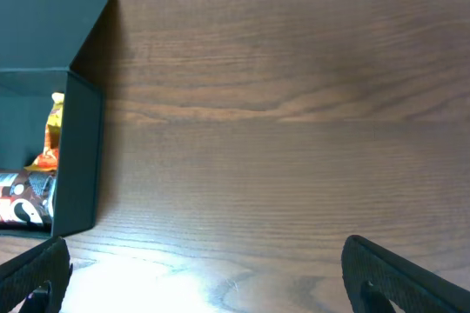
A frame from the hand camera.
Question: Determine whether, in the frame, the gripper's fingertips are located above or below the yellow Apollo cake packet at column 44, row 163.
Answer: below

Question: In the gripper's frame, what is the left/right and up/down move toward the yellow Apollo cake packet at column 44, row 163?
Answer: left 7.3 inches, down 2.9 inches

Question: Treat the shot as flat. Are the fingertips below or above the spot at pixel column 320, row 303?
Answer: above

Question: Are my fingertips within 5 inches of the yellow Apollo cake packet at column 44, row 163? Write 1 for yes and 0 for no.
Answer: 0

